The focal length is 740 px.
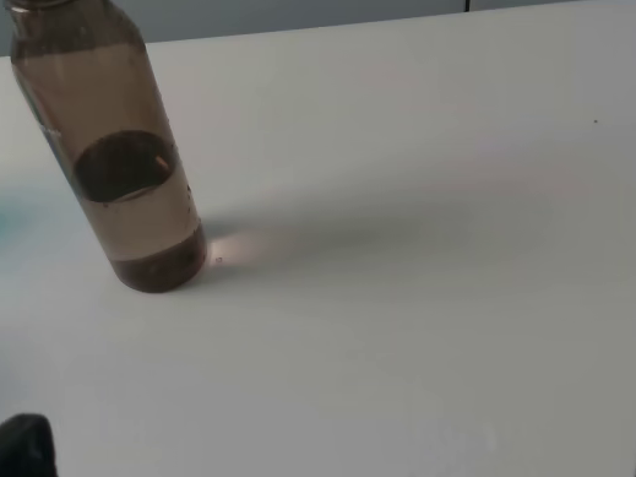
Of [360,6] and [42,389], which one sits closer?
[42,389]

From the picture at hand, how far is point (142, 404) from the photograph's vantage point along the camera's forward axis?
1.293ft

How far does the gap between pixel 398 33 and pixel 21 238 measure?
34.5 cm

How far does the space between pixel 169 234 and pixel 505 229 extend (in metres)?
0.207

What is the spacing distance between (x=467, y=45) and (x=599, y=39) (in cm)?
10.3

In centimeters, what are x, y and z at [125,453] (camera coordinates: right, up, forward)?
(-9.8, -10.9, 37.6)

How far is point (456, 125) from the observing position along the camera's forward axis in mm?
540

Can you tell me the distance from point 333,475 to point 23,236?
0.285 metres

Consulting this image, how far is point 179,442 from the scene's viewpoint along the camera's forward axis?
0.376 meters

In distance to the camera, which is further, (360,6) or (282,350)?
(360,6)

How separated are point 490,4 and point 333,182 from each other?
369mm

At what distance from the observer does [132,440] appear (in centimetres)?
38.0

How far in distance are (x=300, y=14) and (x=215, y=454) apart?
0.554 m

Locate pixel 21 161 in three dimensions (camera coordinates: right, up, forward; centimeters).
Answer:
(-22.3, 5.8, 56.0)

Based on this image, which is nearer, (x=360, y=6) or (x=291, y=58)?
(x=291, y=58)

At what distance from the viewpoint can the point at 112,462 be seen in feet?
1.224

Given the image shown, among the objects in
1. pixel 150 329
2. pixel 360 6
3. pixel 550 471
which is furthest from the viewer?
pixel 360 6

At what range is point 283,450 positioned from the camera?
1.204ft

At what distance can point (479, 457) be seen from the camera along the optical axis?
35.7 cm

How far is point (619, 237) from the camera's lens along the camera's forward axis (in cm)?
45.3

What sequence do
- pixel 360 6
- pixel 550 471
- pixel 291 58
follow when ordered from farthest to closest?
pixel 360 6
pixel 291 58
pixel 550 471

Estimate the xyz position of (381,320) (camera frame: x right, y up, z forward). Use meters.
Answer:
(0.036, -0.047, 0.418)

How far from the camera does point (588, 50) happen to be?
589 millimetres
